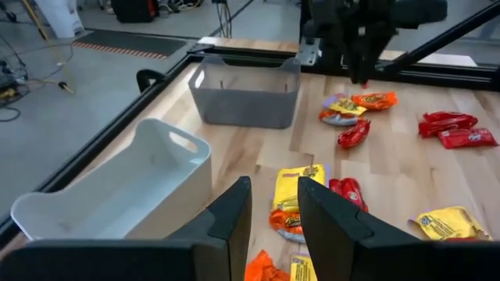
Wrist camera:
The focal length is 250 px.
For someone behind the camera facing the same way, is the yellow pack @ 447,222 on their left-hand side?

no

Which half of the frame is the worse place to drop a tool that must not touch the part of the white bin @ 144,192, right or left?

left

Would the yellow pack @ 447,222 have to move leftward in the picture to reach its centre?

yes

